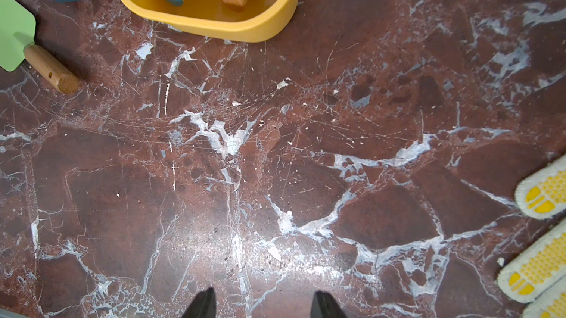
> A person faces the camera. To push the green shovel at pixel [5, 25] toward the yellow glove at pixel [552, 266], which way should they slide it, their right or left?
left
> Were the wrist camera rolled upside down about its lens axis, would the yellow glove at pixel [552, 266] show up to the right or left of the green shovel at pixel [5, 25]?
left
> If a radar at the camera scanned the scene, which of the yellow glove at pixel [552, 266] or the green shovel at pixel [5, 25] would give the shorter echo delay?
the yellow glove
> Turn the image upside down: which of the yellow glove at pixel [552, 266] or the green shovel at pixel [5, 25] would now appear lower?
the green shovel
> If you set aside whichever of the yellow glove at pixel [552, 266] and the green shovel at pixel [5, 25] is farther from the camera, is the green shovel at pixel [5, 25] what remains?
no
